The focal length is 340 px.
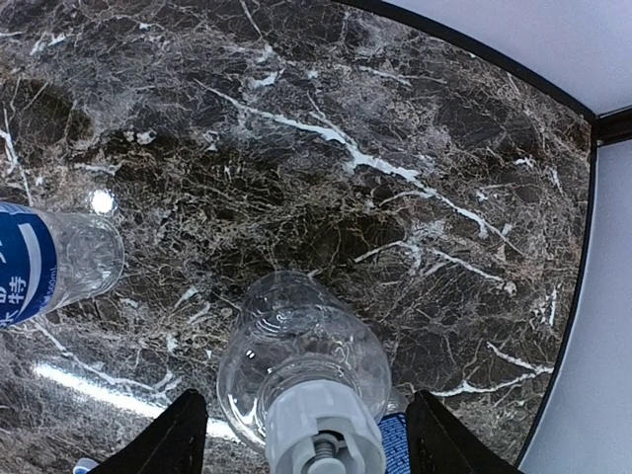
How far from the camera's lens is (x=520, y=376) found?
11.19 inches

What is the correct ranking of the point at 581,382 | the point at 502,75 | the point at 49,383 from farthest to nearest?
1. the point at 581,382
2. the point at 502,75
3. the point at 49,383

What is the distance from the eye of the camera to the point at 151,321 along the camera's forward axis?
9.54 inches

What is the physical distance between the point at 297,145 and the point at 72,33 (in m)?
0.251

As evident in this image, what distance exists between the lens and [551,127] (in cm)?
28.6

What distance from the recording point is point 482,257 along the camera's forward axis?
27.5cm

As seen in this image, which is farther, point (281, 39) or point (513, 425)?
point (513, 425)

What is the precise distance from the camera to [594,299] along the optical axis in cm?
31.7

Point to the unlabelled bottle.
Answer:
[297,346]

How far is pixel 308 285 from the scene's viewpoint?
254 millimetres

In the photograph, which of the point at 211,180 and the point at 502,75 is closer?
the point at 211,180

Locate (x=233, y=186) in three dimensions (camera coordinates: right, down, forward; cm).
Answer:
(-5.5, -3.9, 24.9)

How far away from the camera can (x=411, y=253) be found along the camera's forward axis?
0.873ft

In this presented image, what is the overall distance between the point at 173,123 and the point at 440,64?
0.793 feet

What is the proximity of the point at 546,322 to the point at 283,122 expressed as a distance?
32.5 cm

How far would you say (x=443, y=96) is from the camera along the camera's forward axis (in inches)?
10.60

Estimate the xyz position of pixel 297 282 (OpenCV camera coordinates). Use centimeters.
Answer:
(-0.7, 3.4, 25.2)

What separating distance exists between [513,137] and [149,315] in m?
0.365
